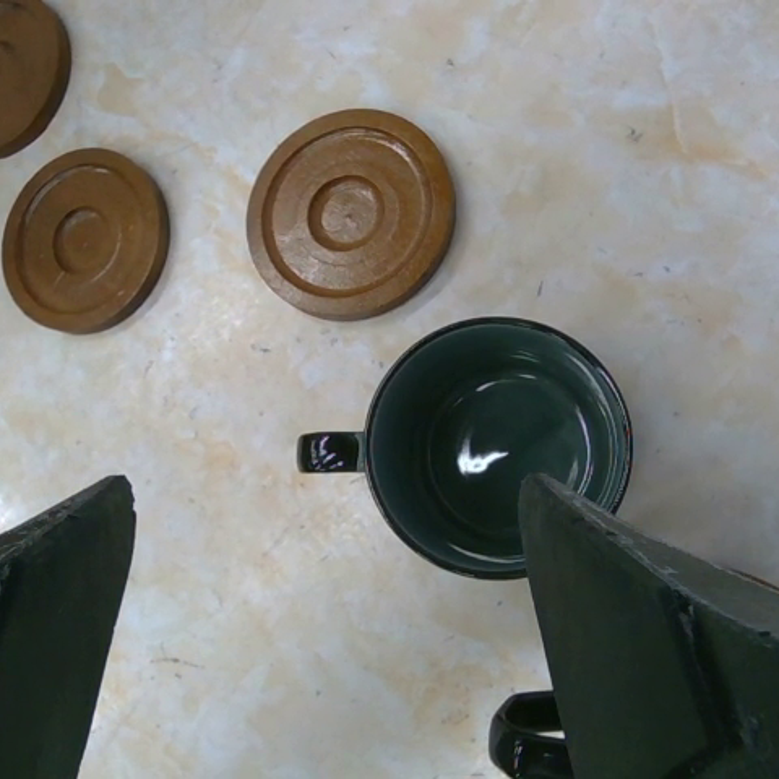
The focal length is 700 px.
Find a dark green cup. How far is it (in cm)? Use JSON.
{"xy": [499, 406], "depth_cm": 31.5}
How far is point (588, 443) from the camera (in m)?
0.302
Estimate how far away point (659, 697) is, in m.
0.086
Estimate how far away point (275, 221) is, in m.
0.369
